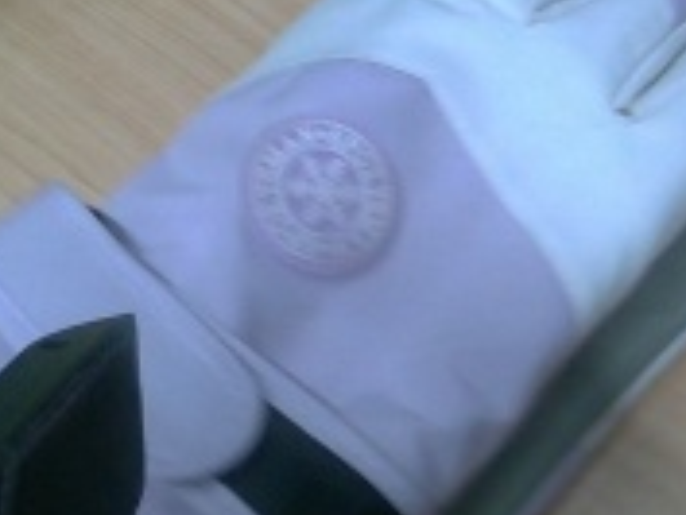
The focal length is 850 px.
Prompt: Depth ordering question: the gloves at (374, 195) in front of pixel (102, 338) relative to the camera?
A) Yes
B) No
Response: B) No

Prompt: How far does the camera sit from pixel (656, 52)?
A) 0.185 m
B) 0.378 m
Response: A) 0.185 m

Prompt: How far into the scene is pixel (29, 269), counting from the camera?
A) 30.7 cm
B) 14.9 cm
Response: B) 14.9 cm

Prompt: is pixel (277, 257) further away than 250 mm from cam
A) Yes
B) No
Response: B) No

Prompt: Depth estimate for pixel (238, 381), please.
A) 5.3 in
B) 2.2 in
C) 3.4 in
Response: A) 5.3 in

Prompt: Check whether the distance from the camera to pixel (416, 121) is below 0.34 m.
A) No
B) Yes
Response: B) Yes

